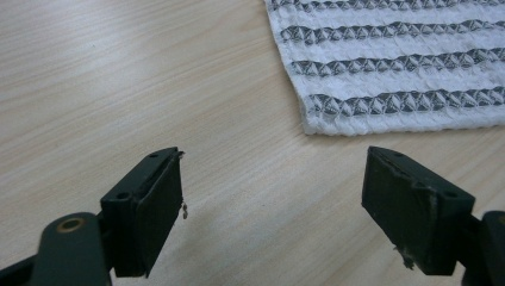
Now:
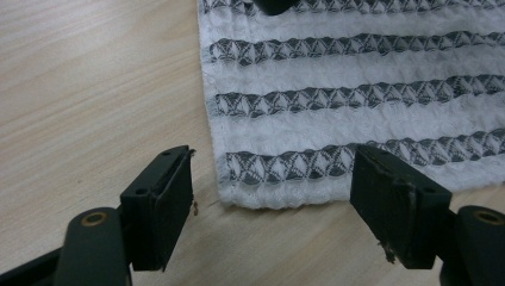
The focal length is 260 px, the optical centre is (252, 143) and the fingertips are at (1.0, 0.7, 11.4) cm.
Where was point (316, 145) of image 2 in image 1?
[372, 94]
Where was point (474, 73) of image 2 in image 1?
[488, 47]
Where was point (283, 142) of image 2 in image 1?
[346, 93]
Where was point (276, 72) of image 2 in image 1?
[333, 48]
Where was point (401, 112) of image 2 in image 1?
[434, 73]
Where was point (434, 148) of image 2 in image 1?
[463, 97]
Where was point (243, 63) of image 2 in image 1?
[307, 43]
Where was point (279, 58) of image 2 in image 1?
[333, 40]
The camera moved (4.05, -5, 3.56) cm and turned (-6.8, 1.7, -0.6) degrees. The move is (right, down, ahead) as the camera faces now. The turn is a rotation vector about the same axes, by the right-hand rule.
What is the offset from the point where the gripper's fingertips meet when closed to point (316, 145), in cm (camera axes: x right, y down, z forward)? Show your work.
Match in image 1: (372, 94)
Lens distortion: small
Without the rotation = (372, 94) rotated by (6.8, -1.7, 0.6) degrees = (367, 63)
Disparity in y = 63 - 145 = -82 px
Pixels from centre = 63 - 143 = -80 px
Depth = (focal length * move down - pixels from centre * move ahead) / disparity = (260 * (-5) - (-80) * 3.56) / (-82) = (-1300 - (-284.8)) / (-82) = -1015.2 / (-82) = 12.4 cm
Right of the camera = (x - centre x) * depth / focal length = (316 - 252) * 12.4 / 260 = 3.1 cm
Down from the camera = (y - centre y) * depth / focal length = (145 - 143) * 12.4 / 260 = 0.1 cm
From the fingertips = (right, down, depth) - fingertips = (3.1, 0.1, 12.4) - (1.0, 0.7, 11.4) = (2.1, -0.6, 1.0) cm
Would closing now pinch that exact spot? maybe
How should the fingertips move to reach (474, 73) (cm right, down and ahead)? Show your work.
Match in image 1: (488, 47)
Lens distortion: small
Without the rotation = (488, 47) rotated by (6.8, -1.7, 0.6) degrees = (487, 16)
Disparity in y = 16 - 73 = -57 px
Pixels from centre = 16 - 143 = -127 px
Depth = (focal length * move down - pixels from centre * move ahead) / disparity = (260 * (-5) - (-127) * 3.56) / (-57) = (-1300 - (-452.12)) / (-57) = -847.88 / (-57) = 14.9 cm
Right of the camera ≈ 12.9 cm
Down from the camera ≈ -4.1 cm
From the fingertips = (right, down, depth) - fingertips = (12.9, -4.1, 14.9) - (1.0, 0.7, 11.4) = (11.9, -4.8, 3.5) cm
Would closing now pinch that exact spot? no
